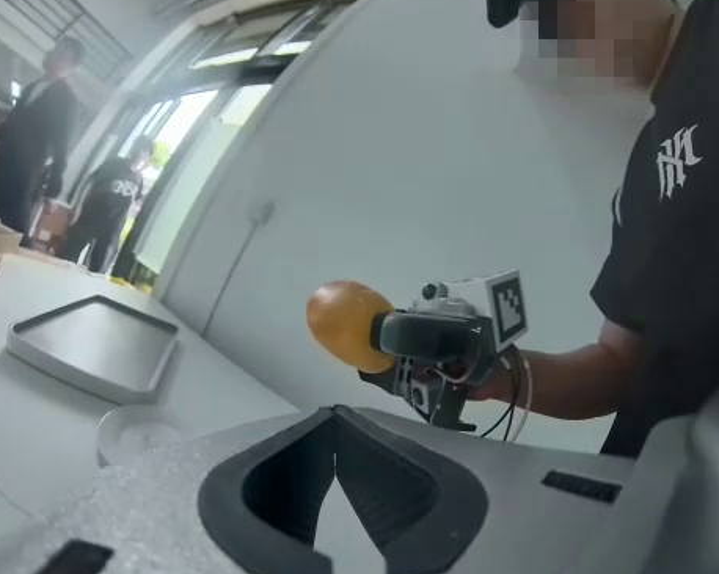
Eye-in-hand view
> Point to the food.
[347, 325]
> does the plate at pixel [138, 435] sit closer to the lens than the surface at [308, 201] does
Yes
